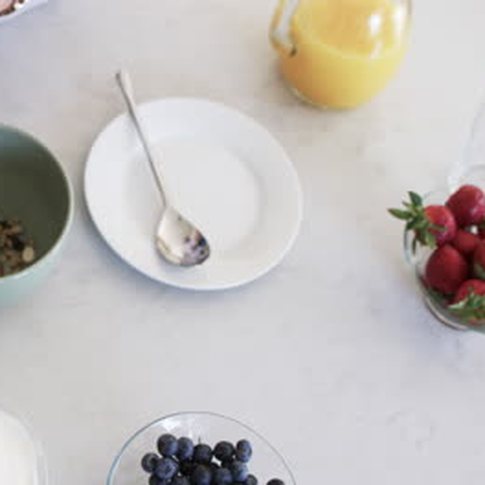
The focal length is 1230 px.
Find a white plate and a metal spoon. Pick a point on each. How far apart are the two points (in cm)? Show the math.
White plate: at (199, 188), depth ≈ 104.5 cm
Metal spoon: at (171, 221), depth ≈ 100.7 cm
Offset in the image plane ≈ 3.9 cm
Depth offset = 104.5 - 100.7 = 3.8 cm
Total distance = √(offset in the image plane² + depth offset²) = √(3.9² + 3.8²) = 5.4 cm
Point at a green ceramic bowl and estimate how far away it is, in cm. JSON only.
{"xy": [2, 195], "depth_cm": 101.9}
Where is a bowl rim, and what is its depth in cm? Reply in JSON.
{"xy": [28, 269], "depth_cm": 90.1}
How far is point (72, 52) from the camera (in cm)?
110.7
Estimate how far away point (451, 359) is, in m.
0.977
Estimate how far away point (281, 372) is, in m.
0.959
